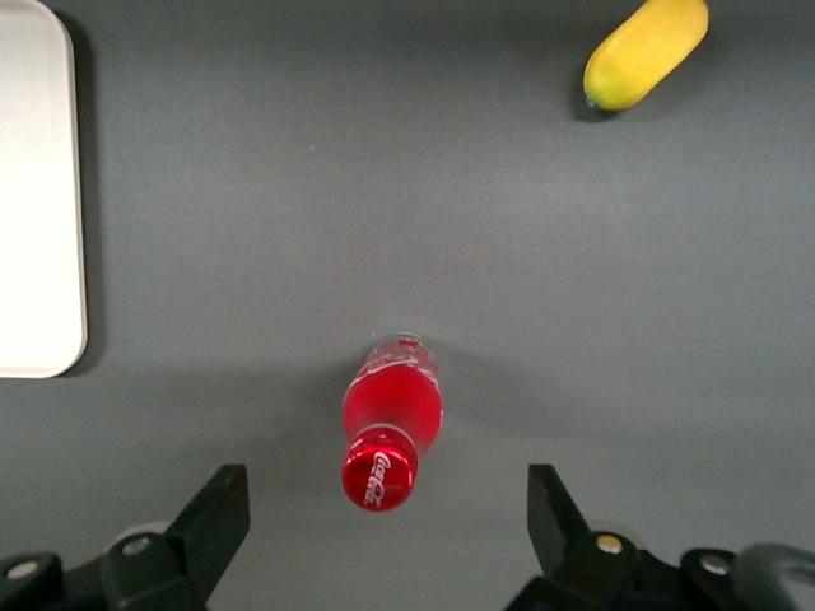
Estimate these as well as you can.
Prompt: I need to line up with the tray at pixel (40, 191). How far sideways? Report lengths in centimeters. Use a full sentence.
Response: With respect to the gripper tips, the lateral displacement of the tray at pixel (40, 191) is 26.2cm left.

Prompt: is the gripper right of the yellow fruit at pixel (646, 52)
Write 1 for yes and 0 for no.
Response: 0

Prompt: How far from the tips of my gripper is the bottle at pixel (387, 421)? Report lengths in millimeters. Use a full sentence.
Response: Right now, the bottle at pixel (387, 421) is 41mm from the gripper tips.

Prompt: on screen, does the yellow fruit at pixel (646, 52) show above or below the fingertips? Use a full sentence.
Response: The yellow fruit at pixel (646, 52) appears above the fingertips in the image.

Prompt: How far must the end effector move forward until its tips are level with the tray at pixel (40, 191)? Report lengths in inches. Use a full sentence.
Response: Looking down the gripper's axis, the fingertips are behind the tray at pixel (40, 191) by 8.3in.

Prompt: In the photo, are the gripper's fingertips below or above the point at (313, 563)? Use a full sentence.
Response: The gripper's fingertips appear above the point at (313, 563) in the photo.

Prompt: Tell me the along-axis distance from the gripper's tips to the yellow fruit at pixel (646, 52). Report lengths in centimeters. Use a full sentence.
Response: The fingertips would draw level with the yellow fruit at pixel (646, 52) after a forward move of 16.4cm.

